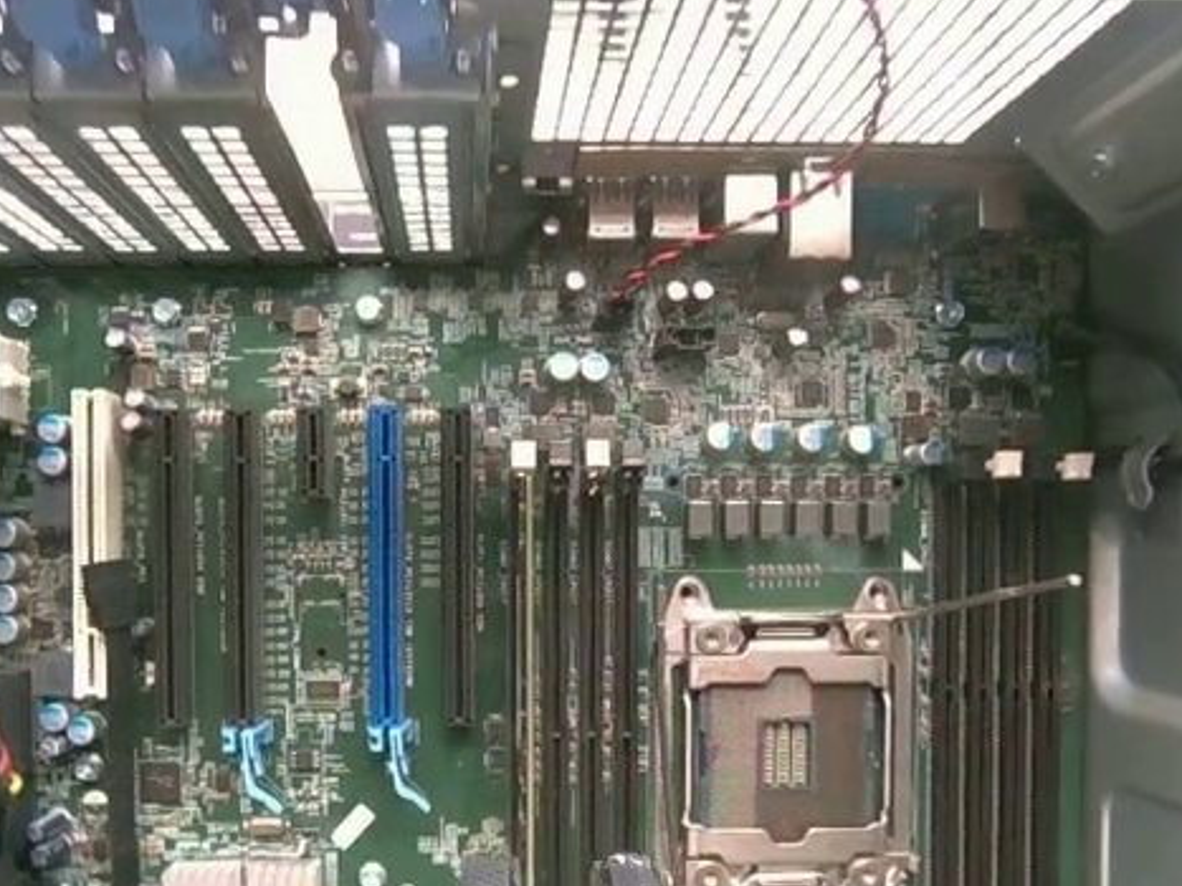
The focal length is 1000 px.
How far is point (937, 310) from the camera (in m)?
0.293
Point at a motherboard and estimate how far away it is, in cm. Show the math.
Location: (535, 573)
Edge pixels: (41, 738), (1082, 634)
Size in the image = √((1082 - 41)² + (738 - 634)²) = 1046 px
Real size ≈ 30.8 cm
Depth = focal length × real size / size in the image = 1000 × 30.8 / 1046 = 29.4 cm
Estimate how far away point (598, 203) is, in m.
0.274
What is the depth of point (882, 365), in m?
0.293
